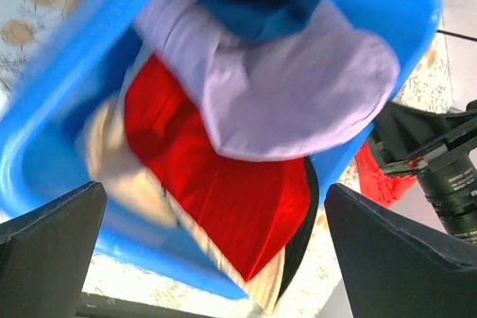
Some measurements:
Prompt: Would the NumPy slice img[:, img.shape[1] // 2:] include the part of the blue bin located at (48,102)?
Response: No

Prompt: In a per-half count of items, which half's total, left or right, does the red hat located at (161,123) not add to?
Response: Right

